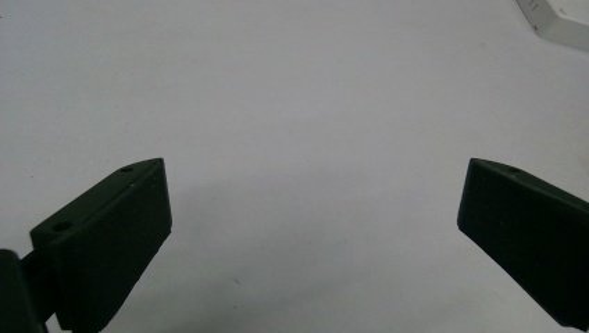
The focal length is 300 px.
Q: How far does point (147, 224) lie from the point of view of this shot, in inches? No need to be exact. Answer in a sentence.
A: The camera sees point (147, 224) at a depth of 3 inches.
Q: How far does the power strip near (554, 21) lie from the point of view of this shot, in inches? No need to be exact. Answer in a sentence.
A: The camera sees the power strip near (554, 21) at a depth of 13 inches.
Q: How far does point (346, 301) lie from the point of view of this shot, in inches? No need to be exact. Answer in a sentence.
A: The camera sees point (346, 301) at a depth of 5 inches.
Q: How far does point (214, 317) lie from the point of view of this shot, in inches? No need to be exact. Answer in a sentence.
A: The camera sees point (214, 317) at a depth of 5 inches.
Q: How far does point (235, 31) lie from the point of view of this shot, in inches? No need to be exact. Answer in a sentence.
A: The camera sees point (235, 31) at a depth of 9 inches.
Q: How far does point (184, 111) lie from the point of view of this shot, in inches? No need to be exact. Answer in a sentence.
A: The camera sees point (184, 111) at a depth of 7 inches.
